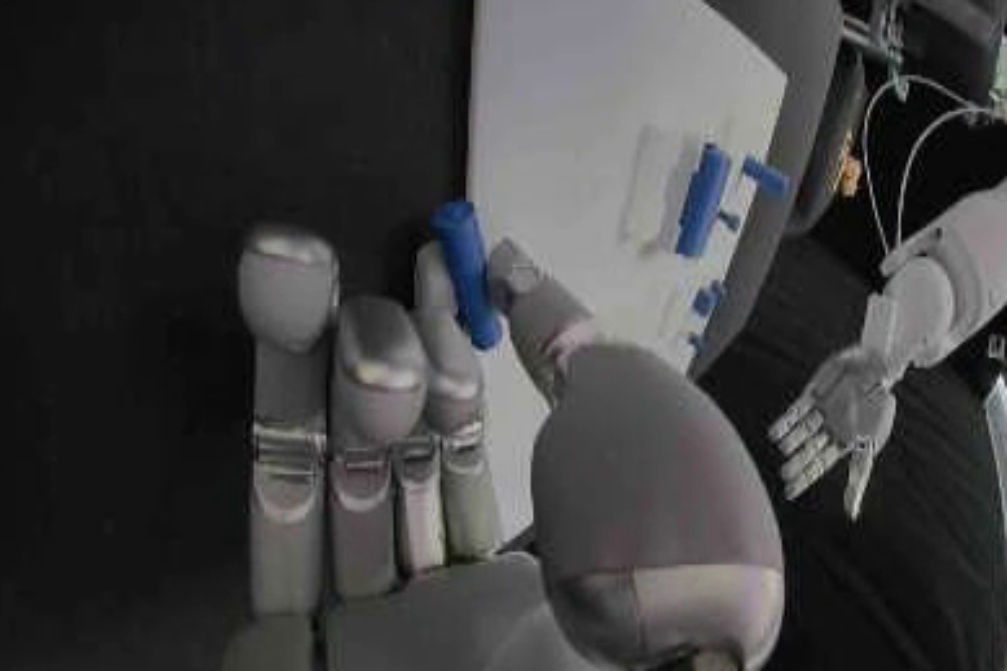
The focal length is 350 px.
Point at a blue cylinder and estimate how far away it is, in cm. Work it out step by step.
Position in the image: (713, 169)
Endpoints: (687, 254), (717, 152)
Apparent size = sqrt((717 - 687)^2 + (254 - 152)^2) = 106 px
Actual size ≈ 5.8 cm
Depth = focal length * actual size / apparent size = 350 * 5.8 / 106 = 19.2 cm
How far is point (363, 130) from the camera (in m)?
0.097
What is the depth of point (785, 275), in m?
1.559
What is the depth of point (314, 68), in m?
0.078
